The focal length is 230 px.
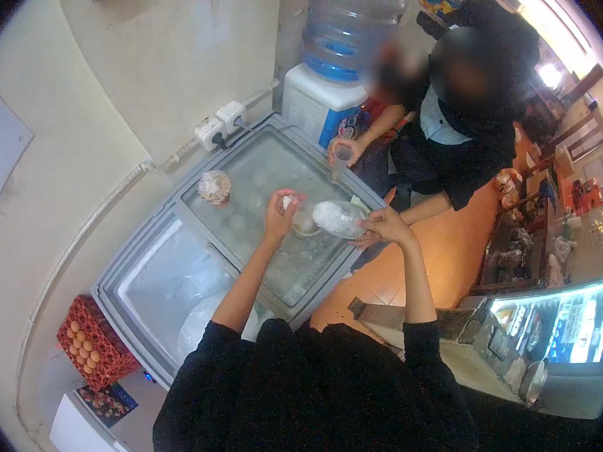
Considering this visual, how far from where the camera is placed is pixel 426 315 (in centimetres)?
37.7

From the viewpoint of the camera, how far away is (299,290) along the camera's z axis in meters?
0.628

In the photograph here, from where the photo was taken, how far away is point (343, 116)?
785 millimetres

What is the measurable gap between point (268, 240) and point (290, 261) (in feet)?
0.532

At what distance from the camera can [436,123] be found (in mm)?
496

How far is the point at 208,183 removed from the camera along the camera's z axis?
21.47 inches

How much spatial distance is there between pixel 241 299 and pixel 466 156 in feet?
2.180

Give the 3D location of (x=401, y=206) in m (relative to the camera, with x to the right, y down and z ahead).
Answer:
(0.406, -0.082, 0.881)

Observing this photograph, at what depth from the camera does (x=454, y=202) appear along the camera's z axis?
1.833 feet

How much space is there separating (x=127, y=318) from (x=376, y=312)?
134.4 centimetres

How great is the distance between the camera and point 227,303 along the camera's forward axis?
41.8 cm

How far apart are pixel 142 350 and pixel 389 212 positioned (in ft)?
2.551

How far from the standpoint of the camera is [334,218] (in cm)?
54.8

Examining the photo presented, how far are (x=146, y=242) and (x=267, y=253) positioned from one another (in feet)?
1.441

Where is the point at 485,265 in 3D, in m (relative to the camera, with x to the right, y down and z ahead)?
(1.646, 0.337, 1.550)

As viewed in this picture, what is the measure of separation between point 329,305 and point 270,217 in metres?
1.051

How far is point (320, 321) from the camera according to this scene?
4.406 ft

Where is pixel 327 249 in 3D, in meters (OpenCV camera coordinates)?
(0.074, 0.067, 0.665)
